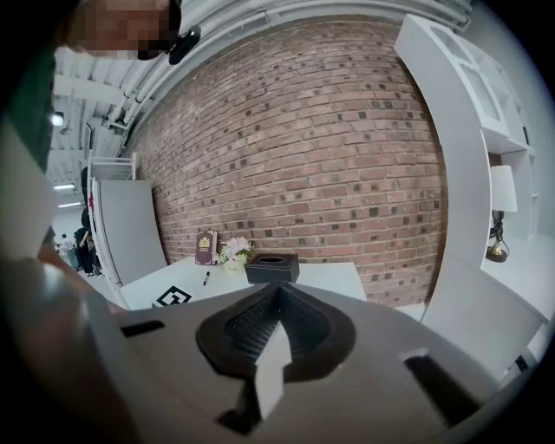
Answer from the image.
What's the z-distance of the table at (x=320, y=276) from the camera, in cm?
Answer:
The table at (x=320, y=276) sits about 51.6 cm away.
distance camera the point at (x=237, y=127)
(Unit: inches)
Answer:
Roughly 26.3 in from the viewpoint.
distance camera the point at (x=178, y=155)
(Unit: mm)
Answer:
I'd say 858 mm.
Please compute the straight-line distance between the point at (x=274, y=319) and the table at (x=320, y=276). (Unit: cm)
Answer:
Somewhere around 48.5 cm.
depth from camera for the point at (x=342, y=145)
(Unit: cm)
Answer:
Looks like 52.8 cm.
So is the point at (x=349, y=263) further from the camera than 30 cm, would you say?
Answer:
yes
